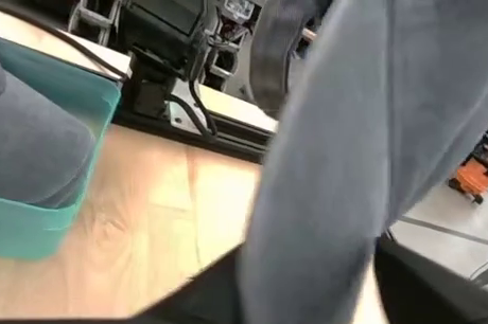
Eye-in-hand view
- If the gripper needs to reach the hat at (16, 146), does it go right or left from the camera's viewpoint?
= left
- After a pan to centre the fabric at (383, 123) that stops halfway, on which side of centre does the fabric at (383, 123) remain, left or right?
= right
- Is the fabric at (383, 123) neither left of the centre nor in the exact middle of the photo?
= yes
